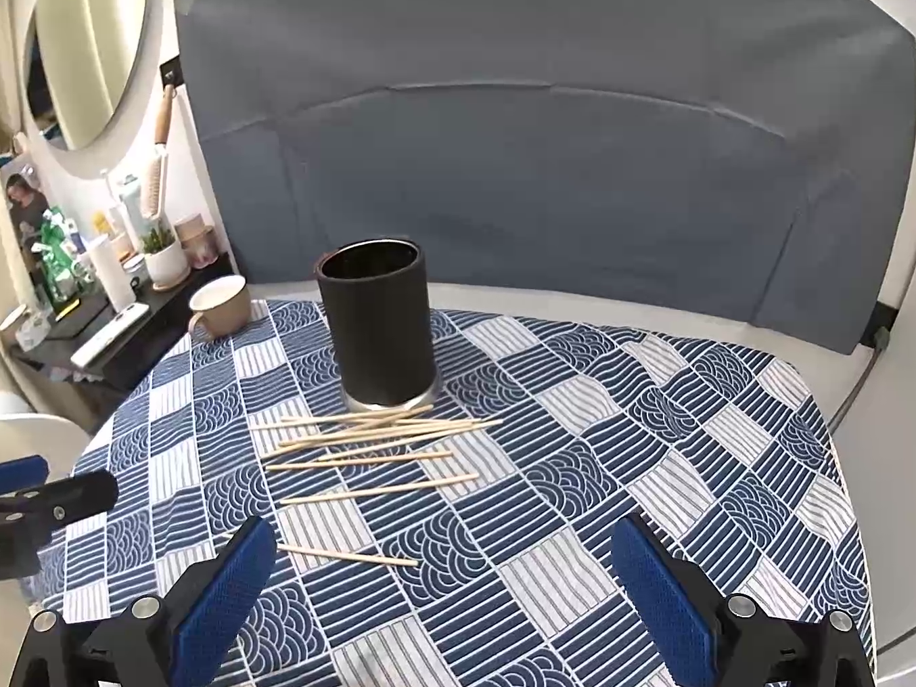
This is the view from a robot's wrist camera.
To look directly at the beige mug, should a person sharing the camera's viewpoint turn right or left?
left
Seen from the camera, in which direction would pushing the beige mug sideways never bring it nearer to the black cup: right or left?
left
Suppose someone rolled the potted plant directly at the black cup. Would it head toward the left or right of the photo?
right
